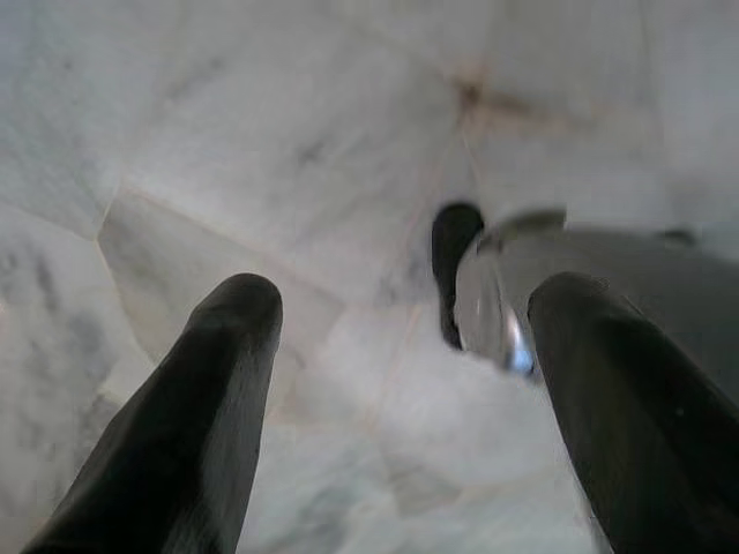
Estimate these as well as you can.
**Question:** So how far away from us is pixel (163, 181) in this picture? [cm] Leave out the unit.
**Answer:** 58.3

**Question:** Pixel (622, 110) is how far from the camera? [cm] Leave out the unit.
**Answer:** 55.8

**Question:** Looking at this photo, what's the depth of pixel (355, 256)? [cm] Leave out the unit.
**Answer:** 59.2

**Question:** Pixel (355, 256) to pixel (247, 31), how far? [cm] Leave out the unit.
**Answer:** 29.4

